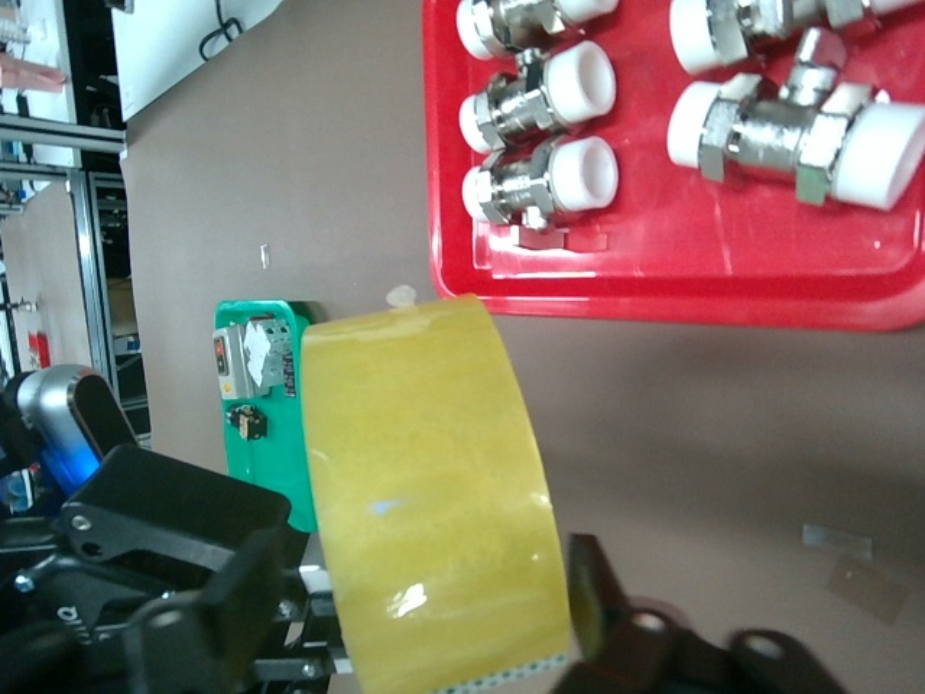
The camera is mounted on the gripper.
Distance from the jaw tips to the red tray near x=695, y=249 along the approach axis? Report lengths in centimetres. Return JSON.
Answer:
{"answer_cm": 16.6}
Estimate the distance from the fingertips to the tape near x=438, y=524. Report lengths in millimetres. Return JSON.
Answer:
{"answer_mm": 45}
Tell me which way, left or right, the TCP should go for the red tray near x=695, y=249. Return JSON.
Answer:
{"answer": "right"}
